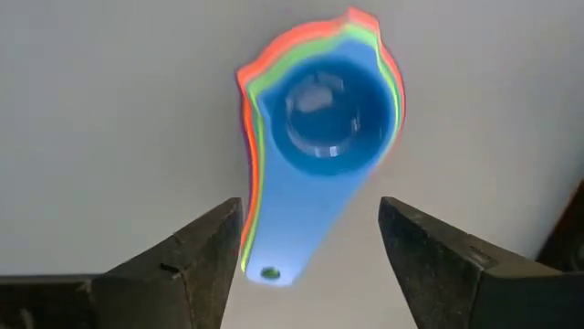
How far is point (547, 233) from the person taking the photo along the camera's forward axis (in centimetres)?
24.1

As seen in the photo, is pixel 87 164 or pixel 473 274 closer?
pixel 473 274

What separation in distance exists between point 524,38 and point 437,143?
0.087 metres

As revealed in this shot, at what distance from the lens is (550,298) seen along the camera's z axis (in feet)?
0.149

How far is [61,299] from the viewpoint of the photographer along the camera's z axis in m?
0.034

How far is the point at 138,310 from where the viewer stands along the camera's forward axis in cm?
4.4

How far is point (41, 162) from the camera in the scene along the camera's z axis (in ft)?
0.686

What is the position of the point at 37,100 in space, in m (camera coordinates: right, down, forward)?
(-0.169, -0.042, 0.197)

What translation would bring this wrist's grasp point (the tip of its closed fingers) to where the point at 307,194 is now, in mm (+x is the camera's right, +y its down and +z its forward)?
(-2, -2, 47)

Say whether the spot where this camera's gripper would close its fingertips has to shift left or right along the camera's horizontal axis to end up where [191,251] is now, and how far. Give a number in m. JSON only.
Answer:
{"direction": "left", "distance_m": 0.033}

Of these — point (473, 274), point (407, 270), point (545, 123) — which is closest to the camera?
point (473, 274)

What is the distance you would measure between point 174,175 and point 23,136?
0.346ft

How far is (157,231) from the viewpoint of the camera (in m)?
0.227

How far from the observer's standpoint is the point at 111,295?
0.039 meters

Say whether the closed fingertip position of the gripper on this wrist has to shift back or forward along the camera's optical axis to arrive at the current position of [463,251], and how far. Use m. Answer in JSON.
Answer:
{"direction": "back", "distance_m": 0.042}

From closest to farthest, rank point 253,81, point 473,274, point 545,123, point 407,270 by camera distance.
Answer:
point 473,274, point 407,270, point 253,81, point 545,123

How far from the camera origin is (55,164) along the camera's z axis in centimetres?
21.0

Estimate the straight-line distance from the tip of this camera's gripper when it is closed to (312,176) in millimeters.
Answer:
45

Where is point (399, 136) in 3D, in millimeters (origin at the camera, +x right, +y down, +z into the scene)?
(78, -19, 213)

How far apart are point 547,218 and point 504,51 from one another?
14.1 centimetres

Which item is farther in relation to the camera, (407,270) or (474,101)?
(474,101)

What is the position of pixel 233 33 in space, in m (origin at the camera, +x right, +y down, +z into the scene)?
(-0.037, -0.083, 0.190)

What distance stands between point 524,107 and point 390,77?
0.136 meters

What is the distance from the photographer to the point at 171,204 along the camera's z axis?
0.221 meters

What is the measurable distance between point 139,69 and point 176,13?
0.144 feet

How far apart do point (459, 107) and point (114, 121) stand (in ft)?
0.789
